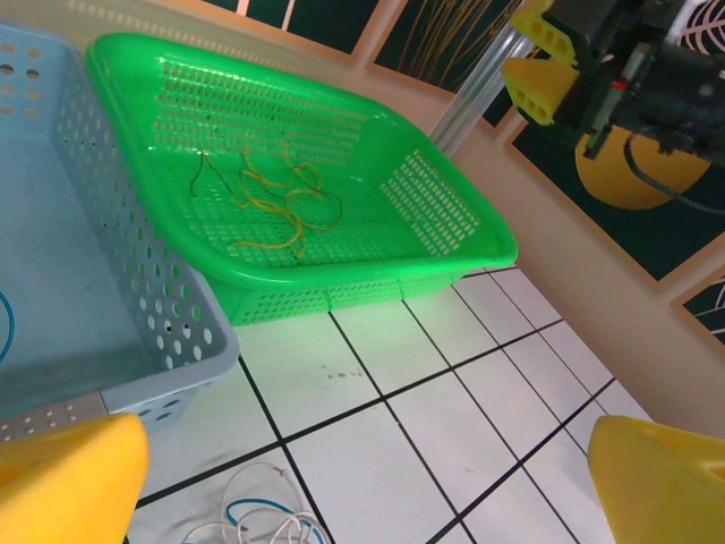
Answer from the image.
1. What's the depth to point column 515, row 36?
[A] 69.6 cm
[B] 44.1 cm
[A] 69.6 cm
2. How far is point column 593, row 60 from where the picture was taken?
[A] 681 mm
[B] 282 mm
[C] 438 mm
[B] 282 mm
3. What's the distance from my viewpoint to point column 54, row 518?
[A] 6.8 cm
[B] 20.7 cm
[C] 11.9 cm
[A] 6.8 cm
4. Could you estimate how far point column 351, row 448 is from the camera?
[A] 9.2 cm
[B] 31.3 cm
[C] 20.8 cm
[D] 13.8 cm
[B] 31.3 cm
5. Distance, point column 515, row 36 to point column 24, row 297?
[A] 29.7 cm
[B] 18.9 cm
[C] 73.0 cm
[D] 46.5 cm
[C] 73.0 cm
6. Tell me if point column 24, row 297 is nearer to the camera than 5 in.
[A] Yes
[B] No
[B] No
